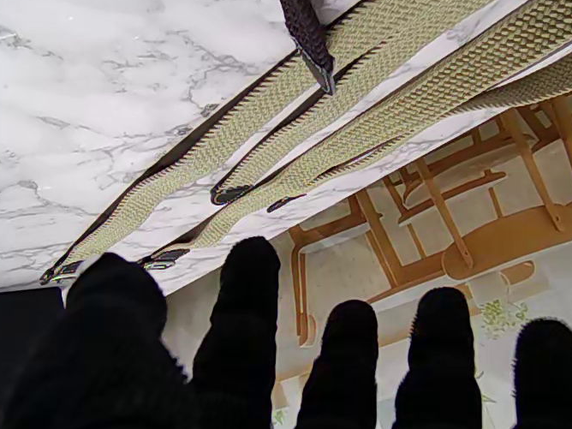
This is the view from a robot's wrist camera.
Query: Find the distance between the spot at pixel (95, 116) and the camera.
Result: I'd say 254 mm.
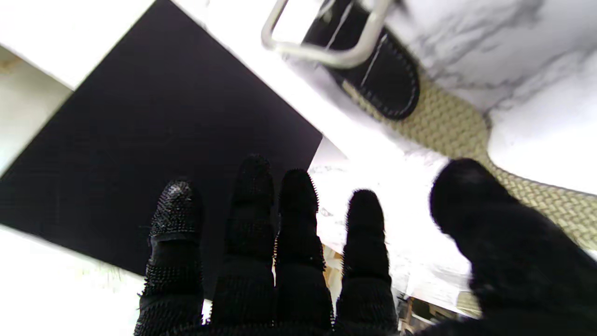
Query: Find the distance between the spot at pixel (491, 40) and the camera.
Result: I'd say 100 mm.
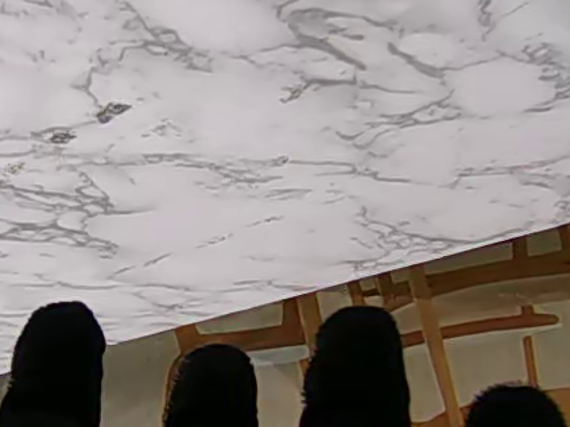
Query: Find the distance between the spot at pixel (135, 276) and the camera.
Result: I'd say 433 mm.
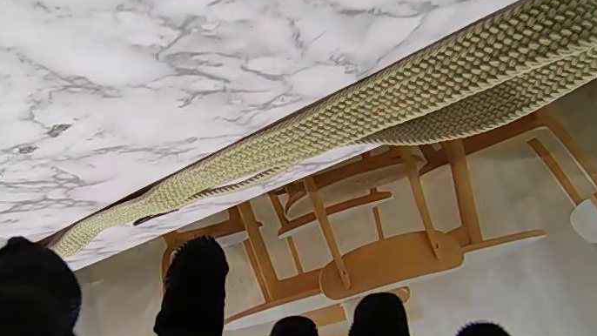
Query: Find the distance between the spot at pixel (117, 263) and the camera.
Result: I'd say 701 mm.
